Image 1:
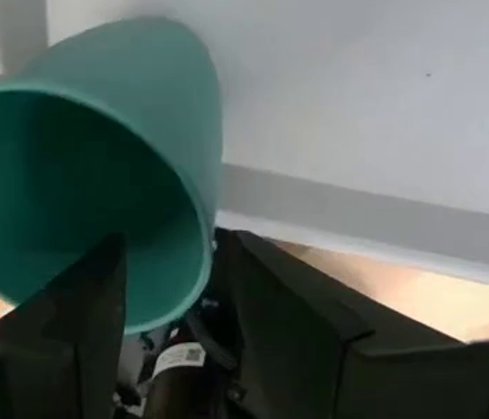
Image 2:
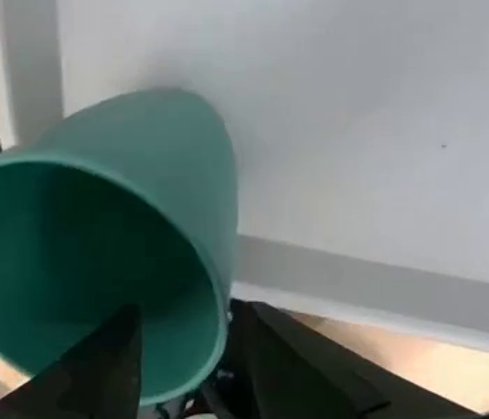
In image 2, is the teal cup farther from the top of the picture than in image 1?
yes

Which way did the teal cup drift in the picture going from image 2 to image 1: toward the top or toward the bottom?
toward the top

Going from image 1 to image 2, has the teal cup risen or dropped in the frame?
dropped

